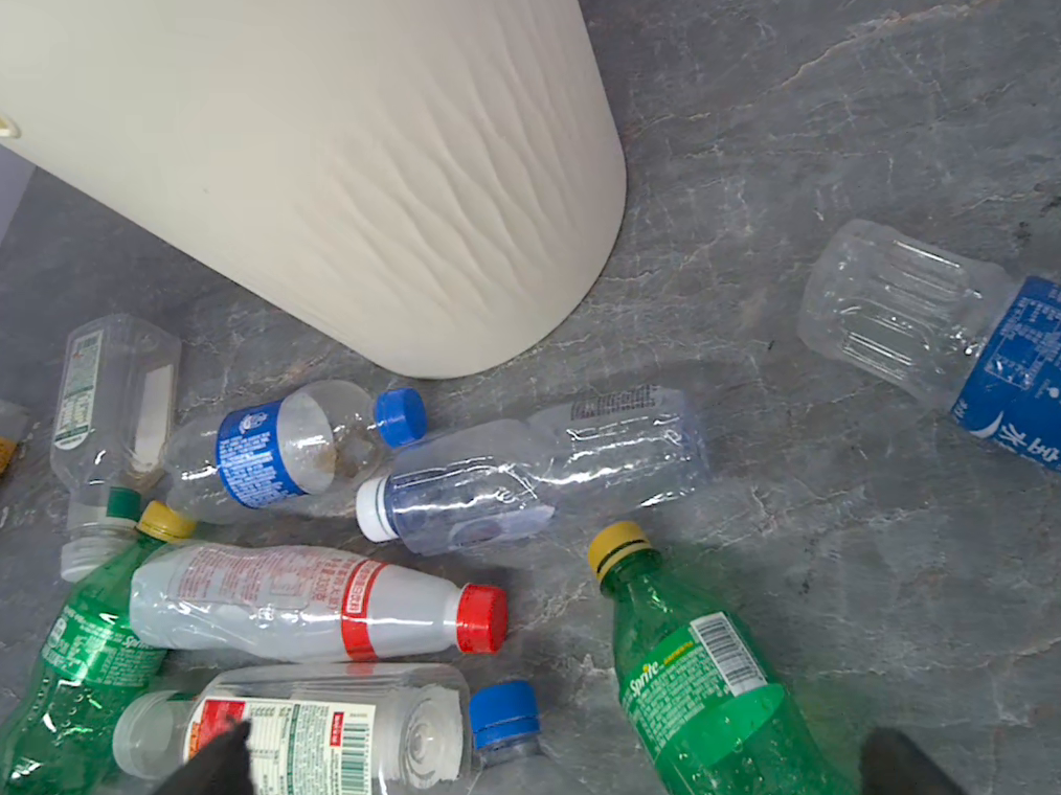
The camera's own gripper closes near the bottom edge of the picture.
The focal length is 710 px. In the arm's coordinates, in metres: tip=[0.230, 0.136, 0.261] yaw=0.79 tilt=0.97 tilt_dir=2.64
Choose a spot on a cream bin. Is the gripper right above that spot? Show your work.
Cream bin: at (301, 90)
Going straight down, the gripper lands at: (743, 743)
Error right in the image ≈ -0.099 m
Error up in the image ≈ 0.181 m
Image right, in the arm's axes = (cos(yaw), sin(yaw)) = (cos(0.79), sin(0.79)) = (0.704, 0.710)
Image up, in the arm's axes = (-sin(yaw), cos(yaw)) = (-0.710, 0.704)
Move = error right · image right + error up · image up = -0.099 · (0.704, 0.710) + 0.181 · (-0.710, 0.704) = (-0.198, 0.057) m
Target = tip + move = (0.230, 0.136) + (-0.198, 0.057) = (0.032, 0.193) m
Length of the move = √((-0.198)² + 0.057²) = 0.206 m
Lined up (within 0.02 m)? 0.206 ≥ 0.02, so no
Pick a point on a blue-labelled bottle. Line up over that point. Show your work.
Blue-labelled bottle: at (1039, 372)
Going straight down, the gripper lands at: (743, 743)
Error right in the image ≈ 0.122 m
Error up in the image ≈ 0.117 m
Image right, in the arm's axes = (cos(yaw), sin(yaw)) = (cos(0.79), sin(0.79)) = (0.704, 0.710)
Image up, in the arm's axes = (-sin(yaw), cos(yaw)) = (-0.710, 0.704)
Move = error right · image right + error up · image up = 0.122 · (0.704, 0.710) + 0.117 · (-0.710, 0.704) = (0.003, 0.169) m
Target = tip + move = (0.230, 0.136) + (0.003, 0.169) = (0.233, 0.305) m
Length of the move = √(0.003² + 0.169²) = 0.169 m
Lined up already (within 0.02 m)? 0.169 ≥ 0.02, so no
